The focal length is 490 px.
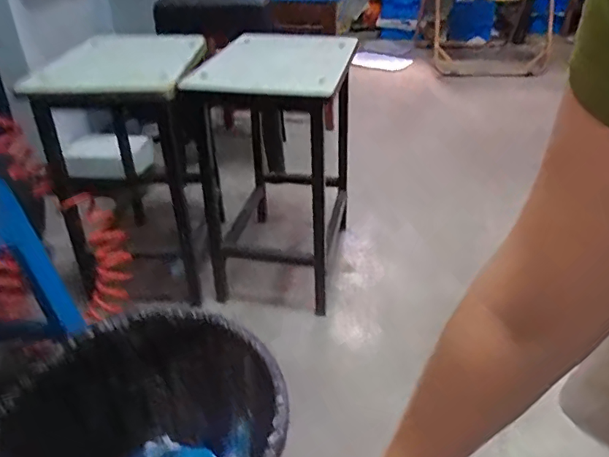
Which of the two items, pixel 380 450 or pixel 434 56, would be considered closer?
pixel 380 450

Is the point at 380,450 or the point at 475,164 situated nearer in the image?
the point at 380,450

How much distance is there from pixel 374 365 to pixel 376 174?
3.573ft

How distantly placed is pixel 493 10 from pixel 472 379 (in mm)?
2668

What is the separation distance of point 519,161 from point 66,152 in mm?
1681

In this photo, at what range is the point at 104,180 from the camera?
1191 mm

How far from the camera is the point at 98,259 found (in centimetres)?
88.2

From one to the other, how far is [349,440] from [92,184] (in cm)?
82.6

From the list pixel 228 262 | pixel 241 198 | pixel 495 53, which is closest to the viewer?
pixel 228 262

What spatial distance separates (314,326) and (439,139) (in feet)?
4.406

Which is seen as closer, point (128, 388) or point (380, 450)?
point (128, 388)

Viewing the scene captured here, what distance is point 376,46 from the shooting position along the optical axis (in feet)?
8.545

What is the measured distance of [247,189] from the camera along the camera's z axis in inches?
59.25

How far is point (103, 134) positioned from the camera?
1.264 meters

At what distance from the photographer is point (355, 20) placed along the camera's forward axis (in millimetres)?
2670

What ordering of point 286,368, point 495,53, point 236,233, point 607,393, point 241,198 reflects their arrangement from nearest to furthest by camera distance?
point 607,393
point 286,368
point 236,233
point 241,198
point 495,53

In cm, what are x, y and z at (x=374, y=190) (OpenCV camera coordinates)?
(26.6, -14.6, 186.7)

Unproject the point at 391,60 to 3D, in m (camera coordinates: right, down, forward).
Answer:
(0.460, -0.887, 2.582)

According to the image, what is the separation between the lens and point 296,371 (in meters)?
0.871

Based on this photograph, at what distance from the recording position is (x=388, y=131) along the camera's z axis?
1.965m

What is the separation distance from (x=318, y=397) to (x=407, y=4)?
2.347 m

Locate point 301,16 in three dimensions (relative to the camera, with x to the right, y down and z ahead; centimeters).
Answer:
(-0.9, -57.6, 133.0)

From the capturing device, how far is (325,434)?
85.9 cm
